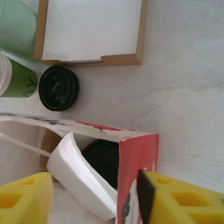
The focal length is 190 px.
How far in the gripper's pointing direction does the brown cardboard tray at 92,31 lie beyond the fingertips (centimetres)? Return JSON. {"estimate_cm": 28.9}
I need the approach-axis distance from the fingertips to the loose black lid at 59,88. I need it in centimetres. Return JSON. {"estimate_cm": 29.5}
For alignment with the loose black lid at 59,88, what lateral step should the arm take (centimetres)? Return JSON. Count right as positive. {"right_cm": -7.1}
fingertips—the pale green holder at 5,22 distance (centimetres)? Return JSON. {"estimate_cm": 32.4}
